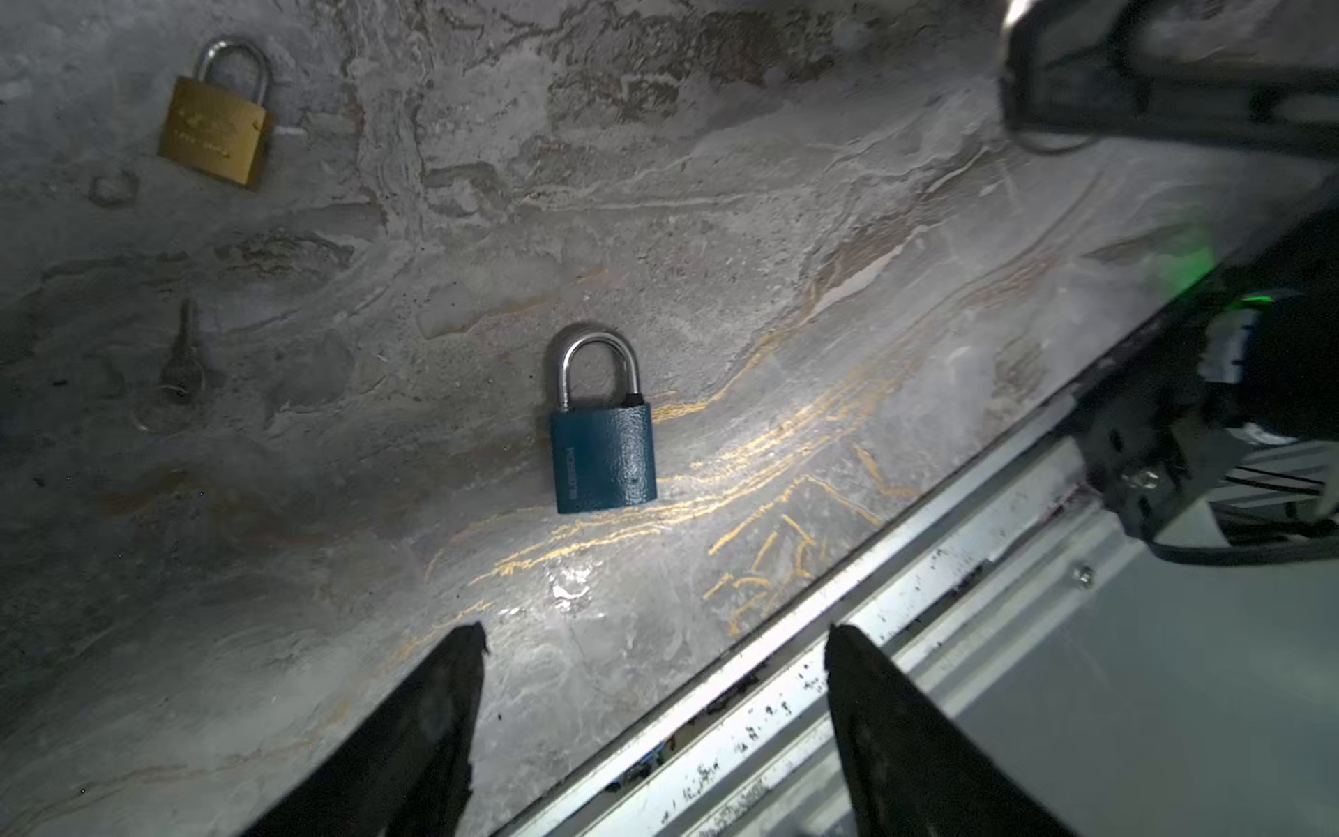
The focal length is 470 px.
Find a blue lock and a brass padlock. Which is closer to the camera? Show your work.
Blue lock: pixel (602, 440), depth ≈ 16.9 cm
Brass padlock: pixel (216, 132), depth ≈ 14.5 cm
Depths: 14.5 < 16.9
Closer to the camera: brass padlock
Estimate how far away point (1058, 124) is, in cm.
7.8
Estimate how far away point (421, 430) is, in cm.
17.0
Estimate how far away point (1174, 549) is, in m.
0.220
